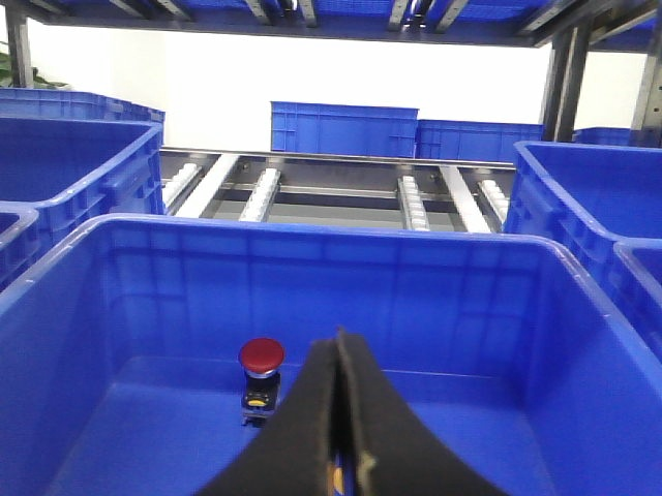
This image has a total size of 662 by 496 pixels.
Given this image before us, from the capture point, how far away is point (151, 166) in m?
0.692

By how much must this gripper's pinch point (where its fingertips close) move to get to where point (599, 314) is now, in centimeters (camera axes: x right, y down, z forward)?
(18.1, 2.1, 23.3)

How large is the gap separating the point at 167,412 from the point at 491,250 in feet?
1.053

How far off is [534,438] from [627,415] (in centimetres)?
14.2

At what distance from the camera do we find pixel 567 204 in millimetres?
518

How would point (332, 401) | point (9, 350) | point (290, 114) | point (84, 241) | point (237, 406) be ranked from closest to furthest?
point (332, 401) → point (9, 350) → point (84, 241) → point (237, 406) → point (290, 114)

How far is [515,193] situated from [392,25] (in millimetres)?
1082

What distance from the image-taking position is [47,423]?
379 millimetres

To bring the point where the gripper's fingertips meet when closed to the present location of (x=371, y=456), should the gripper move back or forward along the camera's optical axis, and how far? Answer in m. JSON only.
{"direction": "back", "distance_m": 0.047}

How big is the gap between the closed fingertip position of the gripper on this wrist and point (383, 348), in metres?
0.388

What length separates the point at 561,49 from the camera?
4.866 ft

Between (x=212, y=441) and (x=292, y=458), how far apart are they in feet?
1.319

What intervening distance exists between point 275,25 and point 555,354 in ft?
4.969

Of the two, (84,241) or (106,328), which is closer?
(84,241)

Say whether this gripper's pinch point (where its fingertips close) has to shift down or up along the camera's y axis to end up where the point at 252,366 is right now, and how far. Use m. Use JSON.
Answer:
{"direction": "down", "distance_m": 0.072}

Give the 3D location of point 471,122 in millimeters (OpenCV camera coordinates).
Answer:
(390, -330, 1457)

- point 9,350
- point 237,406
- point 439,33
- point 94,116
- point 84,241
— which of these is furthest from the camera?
point 439,33

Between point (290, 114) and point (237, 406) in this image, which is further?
point (290, 114)

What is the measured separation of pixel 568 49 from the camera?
4.811 feet

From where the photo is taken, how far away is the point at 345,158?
1.033 m

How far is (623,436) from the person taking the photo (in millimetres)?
314

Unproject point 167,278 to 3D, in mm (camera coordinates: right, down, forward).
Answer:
(-156, 38, 473)

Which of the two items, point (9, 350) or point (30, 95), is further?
point (30, 95)

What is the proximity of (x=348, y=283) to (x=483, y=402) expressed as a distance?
0.168 meters

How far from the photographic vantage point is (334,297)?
471mm

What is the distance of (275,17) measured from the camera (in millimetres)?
1636

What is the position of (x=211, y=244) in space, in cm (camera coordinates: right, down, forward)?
(-11.1, 0.6, 45.5)
